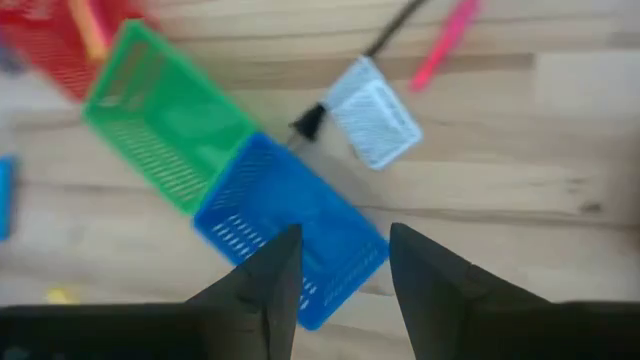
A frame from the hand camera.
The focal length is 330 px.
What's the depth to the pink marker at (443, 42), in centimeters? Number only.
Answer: 27.8
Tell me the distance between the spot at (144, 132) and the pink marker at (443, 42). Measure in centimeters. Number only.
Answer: 31.3
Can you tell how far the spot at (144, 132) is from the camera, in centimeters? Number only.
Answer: 35.0
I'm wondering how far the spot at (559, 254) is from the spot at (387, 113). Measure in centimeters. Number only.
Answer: 19.8
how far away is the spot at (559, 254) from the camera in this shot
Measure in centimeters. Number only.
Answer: 28.5
